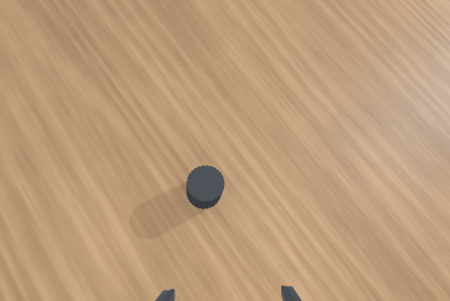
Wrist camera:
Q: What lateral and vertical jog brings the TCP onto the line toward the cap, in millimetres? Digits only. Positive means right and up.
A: [-17, +48]
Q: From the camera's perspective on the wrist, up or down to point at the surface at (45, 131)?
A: up
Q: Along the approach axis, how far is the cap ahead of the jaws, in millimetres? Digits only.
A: 51
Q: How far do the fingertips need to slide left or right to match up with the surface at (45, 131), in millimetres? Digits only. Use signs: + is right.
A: -133
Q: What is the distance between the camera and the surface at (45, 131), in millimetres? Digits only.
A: 205
